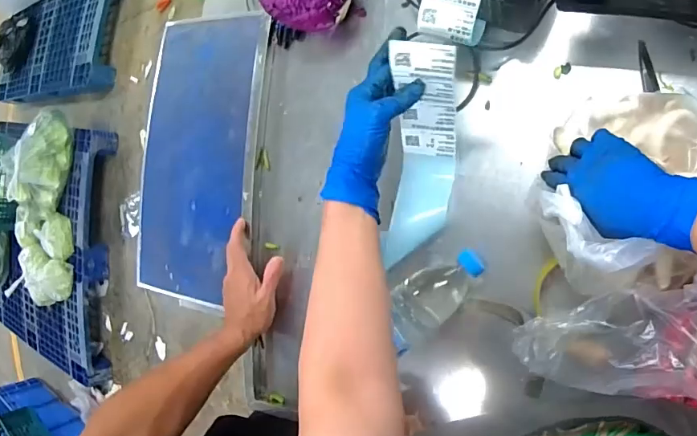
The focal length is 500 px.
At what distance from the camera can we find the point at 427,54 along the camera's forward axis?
17.41 inches

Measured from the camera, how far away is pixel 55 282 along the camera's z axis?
1.889 meters

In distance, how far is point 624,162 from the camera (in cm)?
37.6

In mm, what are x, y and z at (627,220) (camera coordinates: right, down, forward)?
(223, 3, 353)

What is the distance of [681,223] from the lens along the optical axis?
1.013 feet

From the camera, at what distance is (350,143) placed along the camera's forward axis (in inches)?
18.83

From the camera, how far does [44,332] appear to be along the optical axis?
2.060 m

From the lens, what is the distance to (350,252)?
1.483 ft

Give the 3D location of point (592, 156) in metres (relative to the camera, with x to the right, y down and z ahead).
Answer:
(0.215, -0.055, 0.400)

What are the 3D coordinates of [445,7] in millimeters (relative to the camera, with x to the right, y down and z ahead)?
(94, -221, 479)

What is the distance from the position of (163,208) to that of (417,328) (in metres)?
0.671

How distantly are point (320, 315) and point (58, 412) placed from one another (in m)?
2.870

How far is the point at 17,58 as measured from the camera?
91.37 inches

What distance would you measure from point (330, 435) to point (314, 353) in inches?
3.14

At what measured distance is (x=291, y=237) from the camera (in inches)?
26.05
